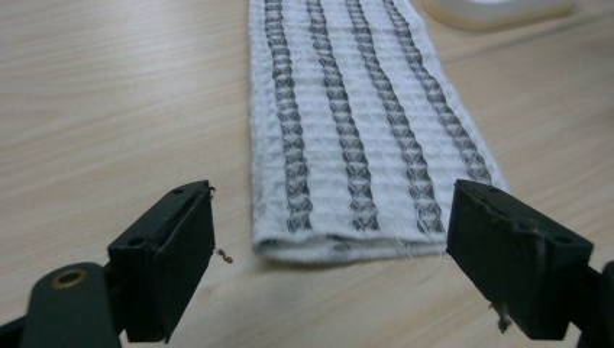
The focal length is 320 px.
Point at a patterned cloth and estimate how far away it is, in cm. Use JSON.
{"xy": [367, 142], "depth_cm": 18.8}
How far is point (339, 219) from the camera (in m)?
0.16
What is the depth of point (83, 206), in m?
0.15
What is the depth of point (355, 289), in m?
0.14
